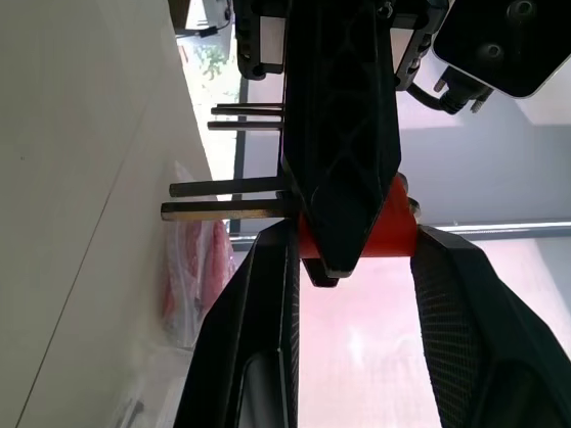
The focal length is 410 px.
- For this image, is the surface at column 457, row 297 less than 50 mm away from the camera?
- no
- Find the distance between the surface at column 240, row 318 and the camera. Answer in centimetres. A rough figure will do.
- 7 cm
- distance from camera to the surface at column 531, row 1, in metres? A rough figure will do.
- 0.13 m
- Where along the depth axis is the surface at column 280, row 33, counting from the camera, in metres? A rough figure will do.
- 0.11 m
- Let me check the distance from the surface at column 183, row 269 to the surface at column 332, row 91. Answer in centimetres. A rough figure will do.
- 38 cm
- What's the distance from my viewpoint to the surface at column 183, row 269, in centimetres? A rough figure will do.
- 44 cm
